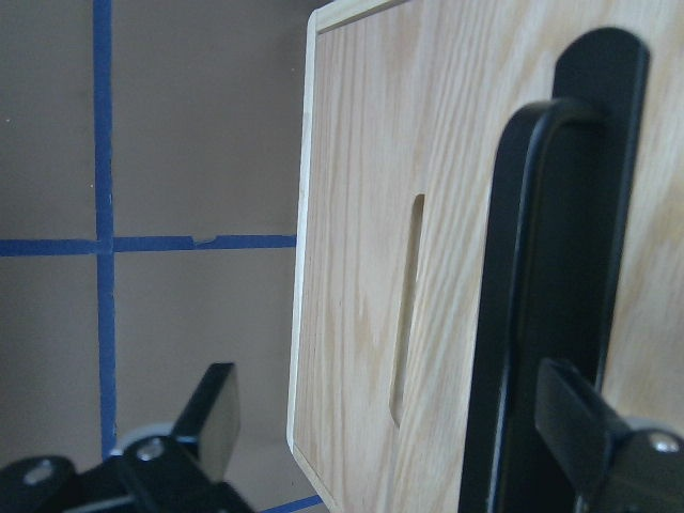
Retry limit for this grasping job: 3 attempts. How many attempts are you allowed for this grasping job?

I am allowed 3 attempts.

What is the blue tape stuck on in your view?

The blue tape is stuck on the flat brown surface beside the wooden panel.

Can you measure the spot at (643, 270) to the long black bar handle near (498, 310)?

4.4 cm

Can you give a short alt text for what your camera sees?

A robot gripper reaches toward a black handle on a light wooden panel, above a brown surface marked with blue tape.

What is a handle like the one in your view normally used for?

It is normally used for gripping something so it can be pulled or opened.

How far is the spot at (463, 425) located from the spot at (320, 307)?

16.1 cm

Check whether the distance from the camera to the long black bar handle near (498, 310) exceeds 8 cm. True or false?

True

